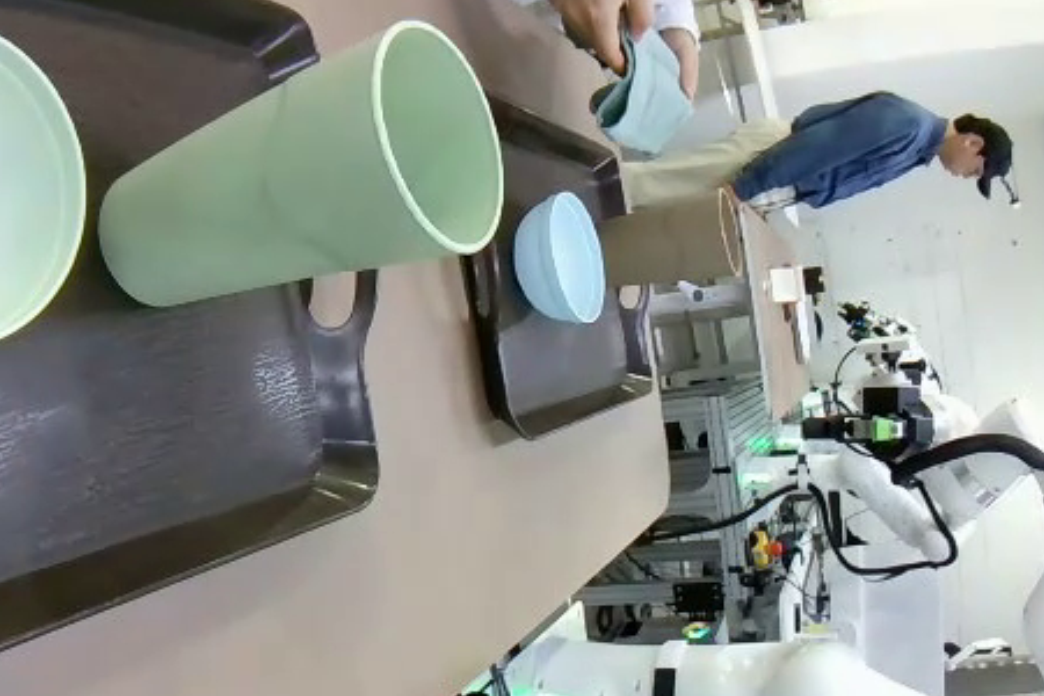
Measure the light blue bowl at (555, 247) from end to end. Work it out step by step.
True span ~ 11.4 cm
Edges: (545, 200), (570, 321)
Span in the image = sqrt((570 - 545)**2 + (321 - 200)**2) = 124 px
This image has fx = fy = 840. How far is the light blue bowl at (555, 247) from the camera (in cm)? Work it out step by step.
Depth = focal length * true span / span in the image = 840 * 11.4 / 124 = 77.2 cm
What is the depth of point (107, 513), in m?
0.360
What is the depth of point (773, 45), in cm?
478.2
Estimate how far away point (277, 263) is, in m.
0.330
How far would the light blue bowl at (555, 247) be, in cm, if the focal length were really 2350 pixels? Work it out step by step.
Depth = focal length * true span / span in the image = 2350 * 11.4 / 124 = 216.0 cm
